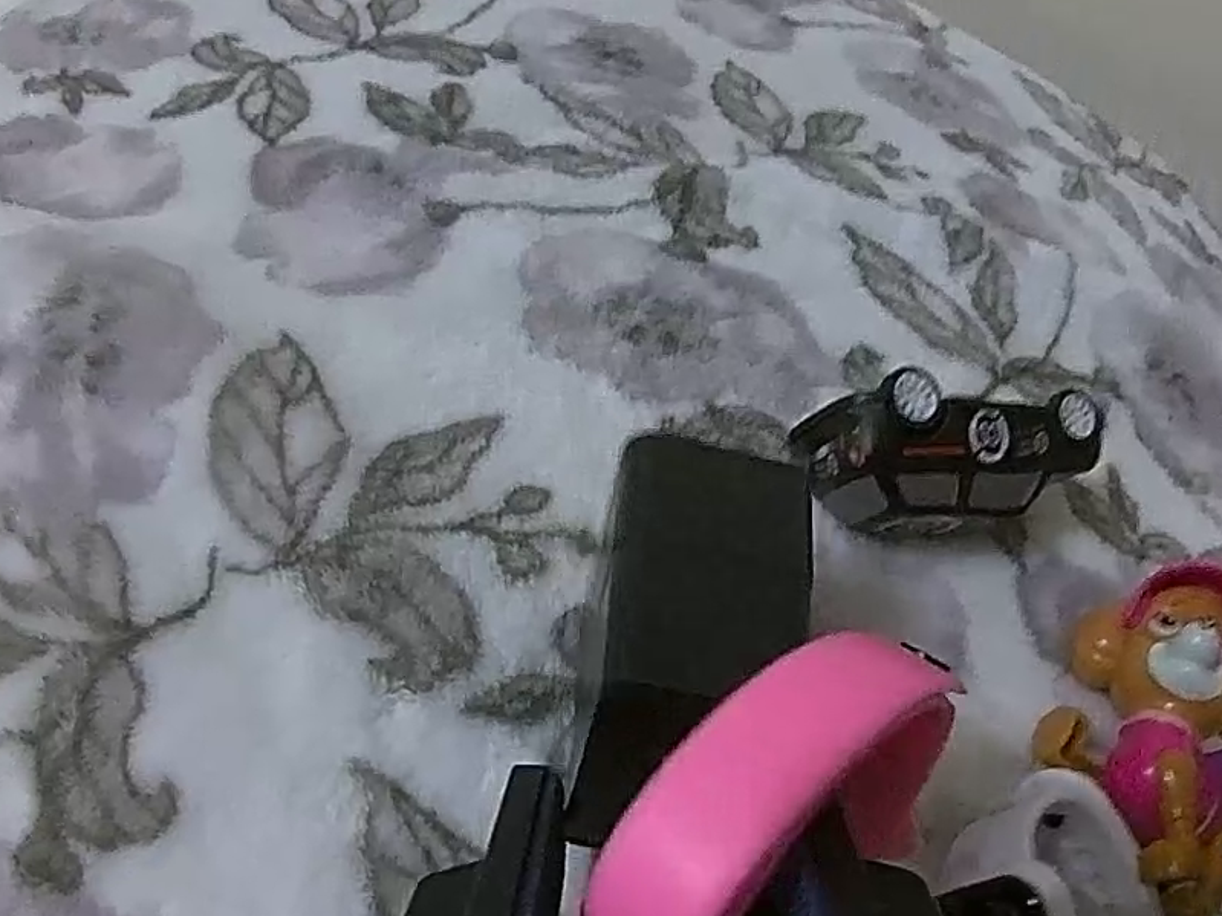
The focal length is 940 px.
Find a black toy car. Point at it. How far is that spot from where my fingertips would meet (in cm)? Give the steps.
Where the fingertips would meet: pixel (655, 796), depth ~ 13.1 cm
Black toy car: pixel (895, 458), depth ~ 17.4 cm
Forward = object depth - fingertip depth = 17.4 - 13.1 = 4.3 cm
Right of the fingertips ~ 4.5 cm
Down from the fingertips ~ -5.3 cm
Total distance = sqrt(forward**2 + right**2 + down**2) = sqrt(4.3**2 + 4.5**2 + (-5.3)**2) = 8.2 cm
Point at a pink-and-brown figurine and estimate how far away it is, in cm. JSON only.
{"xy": [1176, 658], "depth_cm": 16.6}
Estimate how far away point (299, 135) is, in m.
0.21
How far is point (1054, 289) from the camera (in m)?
0.26
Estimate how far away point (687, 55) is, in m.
0.28
